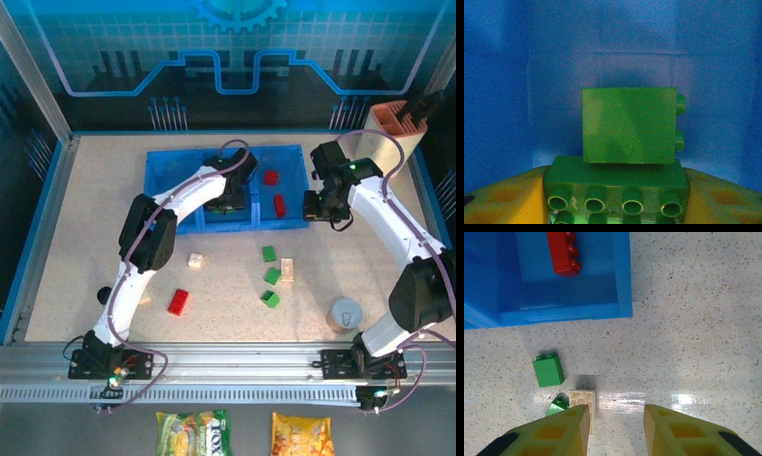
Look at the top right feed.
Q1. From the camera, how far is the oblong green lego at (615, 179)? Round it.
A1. Roughly 8 centimeters.

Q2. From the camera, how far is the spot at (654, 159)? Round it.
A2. Roughly 7 centimeters.

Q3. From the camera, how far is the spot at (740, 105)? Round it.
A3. Roughly 10 centimeters.

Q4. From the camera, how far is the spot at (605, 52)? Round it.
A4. Roughly 10 centimeters.

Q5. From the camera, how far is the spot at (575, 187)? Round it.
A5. Roughly 8 centimeters.

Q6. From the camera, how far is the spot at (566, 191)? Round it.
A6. Roughly 8 centimeters.

